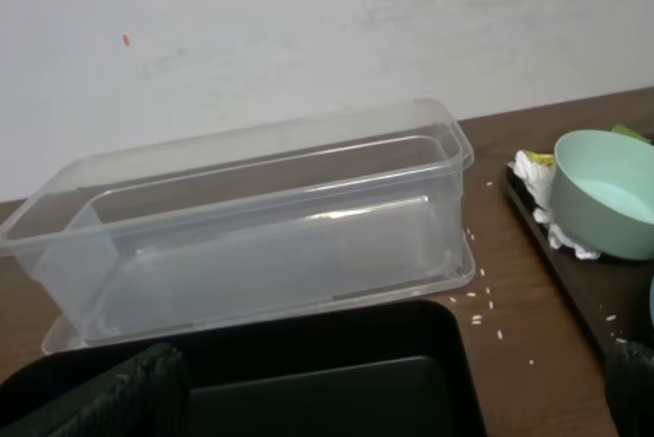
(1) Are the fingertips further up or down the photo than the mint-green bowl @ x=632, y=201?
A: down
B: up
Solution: A
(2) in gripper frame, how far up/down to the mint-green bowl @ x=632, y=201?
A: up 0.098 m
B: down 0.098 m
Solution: B
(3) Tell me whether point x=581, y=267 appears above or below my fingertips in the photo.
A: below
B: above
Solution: B
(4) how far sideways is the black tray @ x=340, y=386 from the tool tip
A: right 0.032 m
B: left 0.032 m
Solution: B
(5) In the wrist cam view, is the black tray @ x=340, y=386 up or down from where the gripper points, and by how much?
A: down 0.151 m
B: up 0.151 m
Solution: A
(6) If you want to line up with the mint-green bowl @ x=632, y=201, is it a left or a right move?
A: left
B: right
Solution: B
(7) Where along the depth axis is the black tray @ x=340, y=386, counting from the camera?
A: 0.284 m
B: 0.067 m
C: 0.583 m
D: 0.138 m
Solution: A
